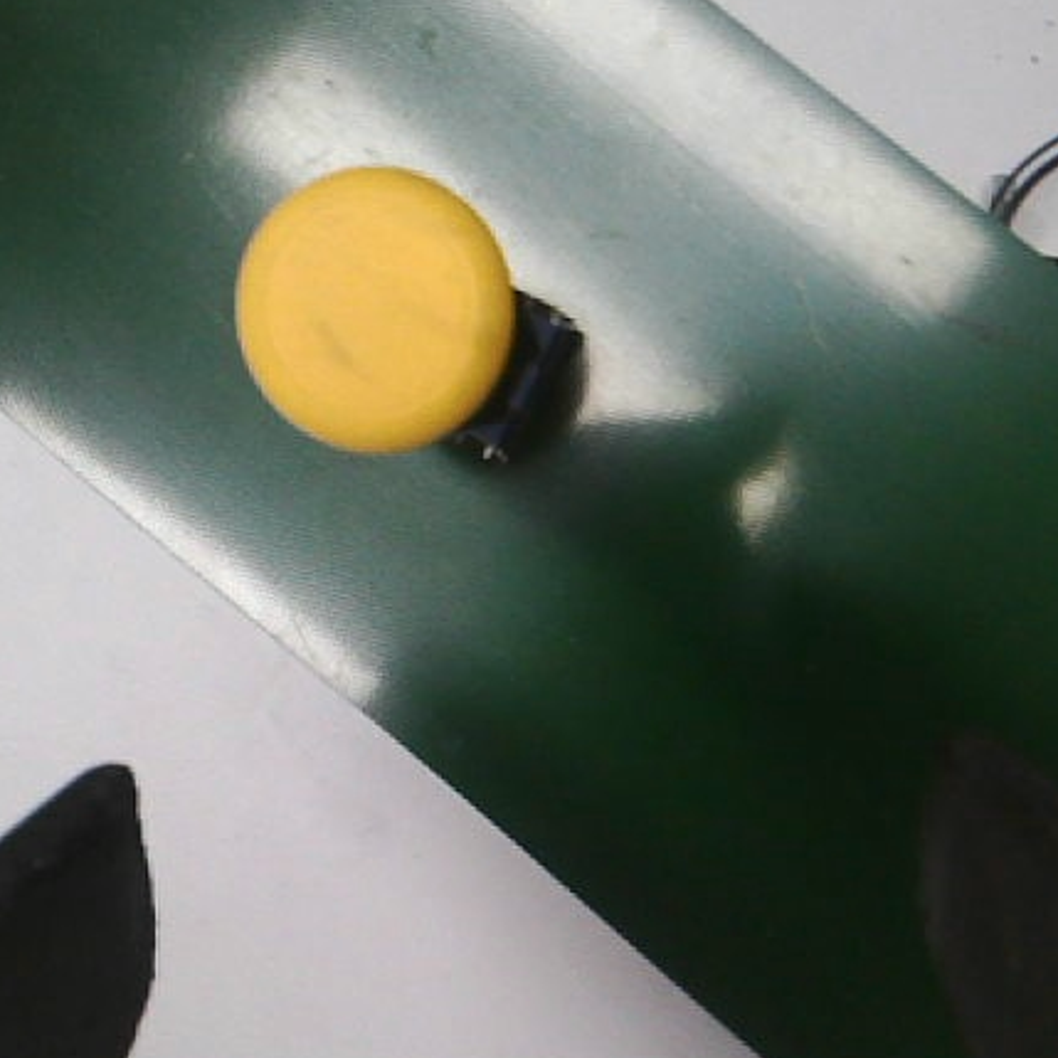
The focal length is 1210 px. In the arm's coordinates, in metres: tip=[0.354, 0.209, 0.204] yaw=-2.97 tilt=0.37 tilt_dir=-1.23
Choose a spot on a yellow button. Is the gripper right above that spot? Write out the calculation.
Yellow button: pixel (373, 302)
Where the gripper would land: (587, 686)
Offset right in the picture ≈ -0.026 m
Offset up in the picture ≈ 0.061 m
Picture right, in the arm's axes = (cos(yaw), sin(yaw)) = (cos(-2.97), sin(-2.97)) = (-0.985, -0.171)
Picture up, in the arm's axes = (-sin(yaw), cos(yaw)) = (0.171, -0.985)
Move = offset right × picture right + offset up × picture up = -0.026 × (-0.985, -0.171) + 0.061 × (0.171, -0.985) = (0.036, -0.056) m
New position = tip + move = (0.354, 0.209) + (0.036, -0.056) = (0.390, 0.153) m
Length of the move = √(0.036² + (-0.056)²) = 0.067 m
Lined up (within 0.02 m)? 0.067 ≥ 0.02, so no
